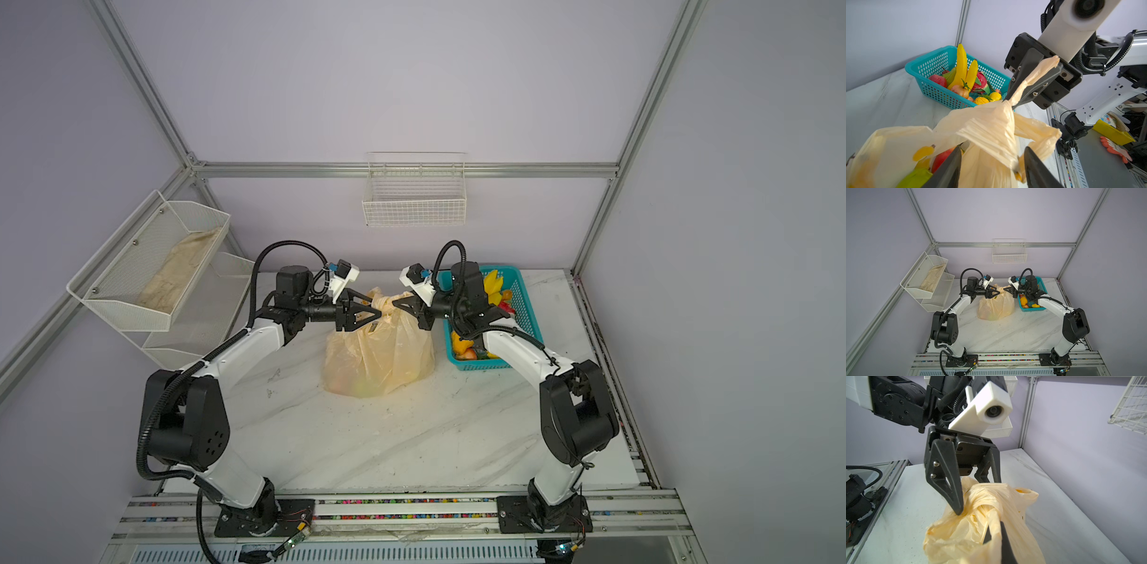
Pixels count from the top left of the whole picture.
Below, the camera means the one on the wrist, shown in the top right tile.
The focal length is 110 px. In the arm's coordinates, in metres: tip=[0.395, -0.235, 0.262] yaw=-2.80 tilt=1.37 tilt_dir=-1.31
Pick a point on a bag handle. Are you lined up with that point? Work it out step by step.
Bag handle: at (1048, 63)
Where the gripper would land if lowered vertically: (993, 153)
Gap right in the image ≈ 0.034 m
Gap up in the image ≈ 0.062 m
Image right, in the arm's axes = (cos(yaw), sin(yaw)) = (cos(-2.80), sin(-2.80)) = (-0.942, -0.335)
Image up, in the arm's axes = (-sin(yaw), cos(yaw)) = (0.335, -0.942)
Move = gap right × image right + gap up × image up = 0.034 × (-0.942, -0.335) + 0.062 × (0.335, -0.942) = (-0.011, -0.070) m
New position = tip + move = (0.395, -0.235) + (-0.011, -0.070) = (0.384, -0.305) m
Length of the move = √((-0.011)² + (-0.070)²) = 0.071 m
Lined up (within 0.02 m)? 0.071 ≥ 0.02, so no
